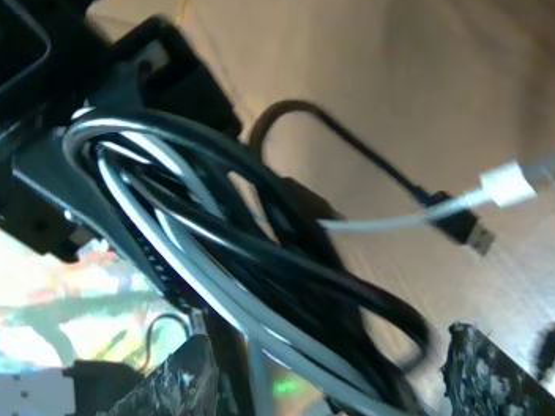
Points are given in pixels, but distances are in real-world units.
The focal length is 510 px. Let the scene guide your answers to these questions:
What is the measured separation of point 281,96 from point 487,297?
0.956ft

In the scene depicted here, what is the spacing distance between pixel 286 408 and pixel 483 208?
0.270m

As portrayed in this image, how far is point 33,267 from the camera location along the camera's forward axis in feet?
3.533

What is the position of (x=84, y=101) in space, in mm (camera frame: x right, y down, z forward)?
(-71, -40, 195)

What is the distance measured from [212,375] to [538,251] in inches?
7.50

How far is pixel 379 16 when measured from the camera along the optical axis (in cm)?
34.8

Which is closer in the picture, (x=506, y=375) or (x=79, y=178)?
(x=506, y=375)

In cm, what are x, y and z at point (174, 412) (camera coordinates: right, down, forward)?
(-1.4, 2.8, 7.3)

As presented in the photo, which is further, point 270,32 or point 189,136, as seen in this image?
point 270,32

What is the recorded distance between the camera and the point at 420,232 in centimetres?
30.2

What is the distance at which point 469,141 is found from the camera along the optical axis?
0.270 m

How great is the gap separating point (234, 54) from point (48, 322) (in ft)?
2.860

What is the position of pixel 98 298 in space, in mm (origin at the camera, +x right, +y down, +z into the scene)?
(-401, 204, 1195)

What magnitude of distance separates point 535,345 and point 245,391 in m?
0.326

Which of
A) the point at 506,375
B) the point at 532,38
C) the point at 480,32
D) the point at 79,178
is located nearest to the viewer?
the point at 506,375

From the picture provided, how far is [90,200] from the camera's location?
0.546 feet

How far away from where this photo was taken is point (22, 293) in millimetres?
1115

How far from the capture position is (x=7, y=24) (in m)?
0.159

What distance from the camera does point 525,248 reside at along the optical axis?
23.5cm

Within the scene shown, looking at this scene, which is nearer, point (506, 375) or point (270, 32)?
point (506, 375)

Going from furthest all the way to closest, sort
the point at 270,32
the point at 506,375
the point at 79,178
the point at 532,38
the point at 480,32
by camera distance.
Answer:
1. the point at 270,32
2. the point at 480,32
3. the point at 532,38
4. the point at 79,178
5. the point at 506,375

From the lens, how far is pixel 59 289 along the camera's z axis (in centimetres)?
113.8

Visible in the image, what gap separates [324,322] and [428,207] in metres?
0.193
